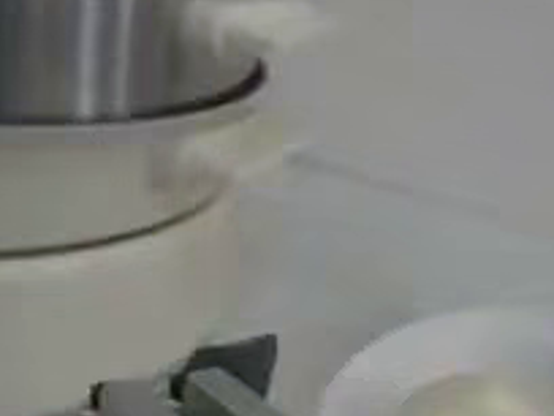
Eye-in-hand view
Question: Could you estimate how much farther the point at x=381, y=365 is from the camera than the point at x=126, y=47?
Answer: Relative to the camera, the point at x=381, y=365 is deeper than the point at x=126, y=47 by 5.7 inches.

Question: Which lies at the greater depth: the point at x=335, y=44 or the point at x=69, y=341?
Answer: As for the point at x=335, y=44 and the point at x=69, y=341, the farther away is the point at x=335, y=44.

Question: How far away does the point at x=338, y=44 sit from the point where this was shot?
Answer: The scene depth at the point at x=338, y=44 is 28.5 inches.

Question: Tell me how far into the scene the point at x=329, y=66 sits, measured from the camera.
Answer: In this image, the depth of the point at x=329, y=66 is roughly 28.8 inches.

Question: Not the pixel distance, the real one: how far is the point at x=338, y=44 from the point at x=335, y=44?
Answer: From the point at x=338, y=44 to the point at x=335, y=44 it is 0.1 inches.

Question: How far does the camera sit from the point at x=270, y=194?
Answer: The point at x=270, y=194 lies at roughly 28.7 inches from the camera.

